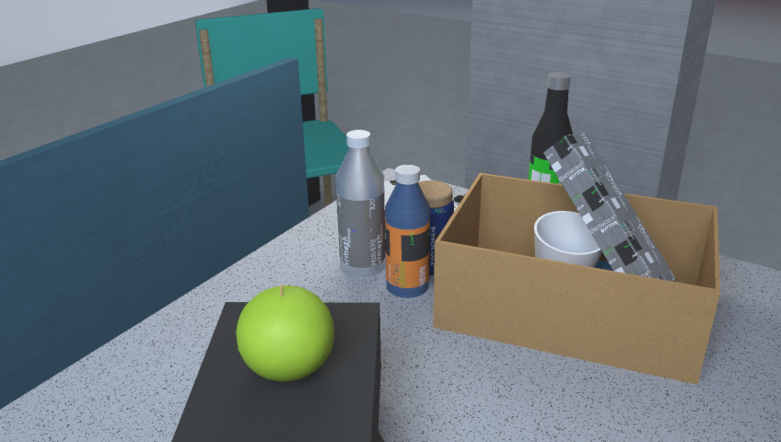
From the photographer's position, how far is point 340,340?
67.8cm

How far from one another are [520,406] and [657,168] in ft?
4.788

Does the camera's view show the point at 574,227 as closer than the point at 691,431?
No

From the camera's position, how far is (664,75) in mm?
1923

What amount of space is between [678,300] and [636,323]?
0.052 m

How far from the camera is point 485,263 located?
812mm

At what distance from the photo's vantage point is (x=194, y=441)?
56.6 centimetres

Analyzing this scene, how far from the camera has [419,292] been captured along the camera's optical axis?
3.075 feet

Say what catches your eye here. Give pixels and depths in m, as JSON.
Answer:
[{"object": "bottle", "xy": [360, 209], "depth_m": 0.932}]

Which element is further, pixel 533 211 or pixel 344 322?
pixel 533 211

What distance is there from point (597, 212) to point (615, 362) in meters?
0.169

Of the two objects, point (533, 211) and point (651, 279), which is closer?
point (651, 279)

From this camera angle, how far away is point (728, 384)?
2.573 ft

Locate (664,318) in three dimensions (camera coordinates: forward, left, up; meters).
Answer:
(0.763, -0.288, -0.102)

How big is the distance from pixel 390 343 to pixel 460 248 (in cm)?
14.3

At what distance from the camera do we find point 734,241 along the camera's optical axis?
2.724 metres

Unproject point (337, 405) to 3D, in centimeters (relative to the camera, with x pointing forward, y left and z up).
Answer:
(60.0, 4.4, -15.3)

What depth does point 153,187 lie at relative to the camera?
1121 millimetres
